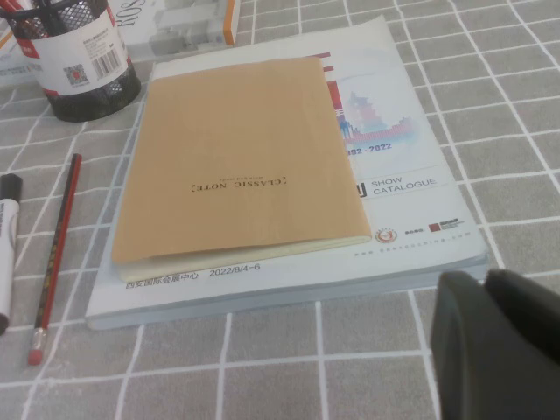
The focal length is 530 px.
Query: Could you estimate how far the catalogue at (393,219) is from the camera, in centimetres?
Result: Somewhere near 29.6 centimetres.
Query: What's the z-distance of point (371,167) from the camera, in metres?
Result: Somewhere near 0.332 metres.
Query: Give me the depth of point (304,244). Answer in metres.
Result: I'd estimate 0.286 metres.
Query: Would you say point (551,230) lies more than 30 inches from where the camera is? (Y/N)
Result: N
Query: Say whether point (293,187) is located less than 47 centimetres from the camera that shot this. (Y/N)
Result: Y
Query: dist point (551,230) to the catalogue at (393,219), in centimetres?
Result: It comes to 8.4 centimetres.
